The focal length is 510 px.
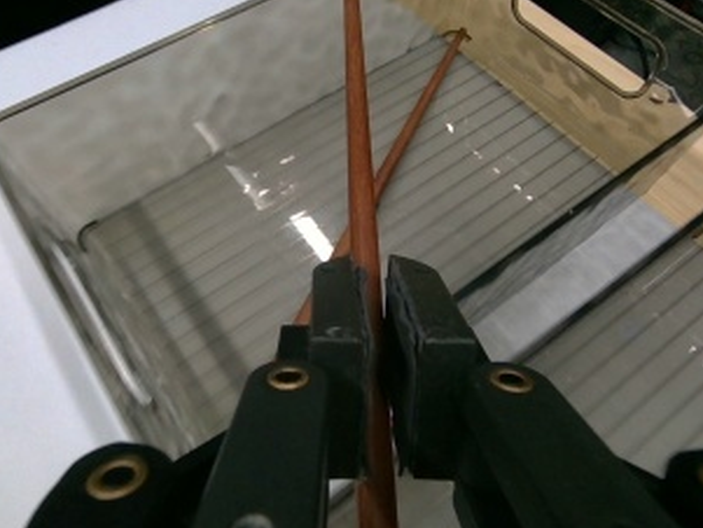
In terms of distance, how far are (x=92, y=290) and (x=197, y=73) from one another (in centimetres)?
10.5

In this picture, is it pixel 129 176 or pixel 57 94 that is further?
pixel 129 176

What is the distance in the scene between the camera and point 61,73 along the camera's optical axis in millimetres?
294

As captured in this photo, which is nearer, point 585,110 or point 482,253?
point 482,253

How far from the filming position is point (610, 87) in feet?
0.842

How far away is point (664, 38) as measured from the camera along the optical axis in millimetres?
224

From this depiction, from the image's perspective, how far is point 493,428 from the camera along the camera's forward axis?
0.203 ft

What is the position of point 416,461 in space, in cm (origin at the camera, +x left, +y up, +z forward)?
(-1.0, -2.9, 7.6)

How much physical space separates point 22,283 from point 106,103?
0.319ft

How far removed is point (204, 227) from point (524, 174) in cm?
16.5

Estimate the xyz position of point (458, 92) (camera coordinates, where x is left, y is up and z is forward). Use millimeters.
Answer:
(-60, 97, 290)

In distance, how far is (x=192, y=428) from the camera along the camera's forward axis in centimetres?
20.2

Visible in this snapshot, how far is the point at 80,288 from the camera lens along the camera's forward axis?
0.574 feet

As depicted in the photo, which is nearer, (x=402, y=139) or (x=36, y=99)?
(x=36, y=99)

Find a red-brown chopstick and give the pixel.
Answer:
(358,155)

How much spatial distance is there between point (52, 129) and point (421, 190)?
0.553 feet

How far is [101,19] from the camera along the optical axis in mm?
317

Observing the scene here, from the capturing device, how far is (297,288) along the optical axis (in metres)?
0.233
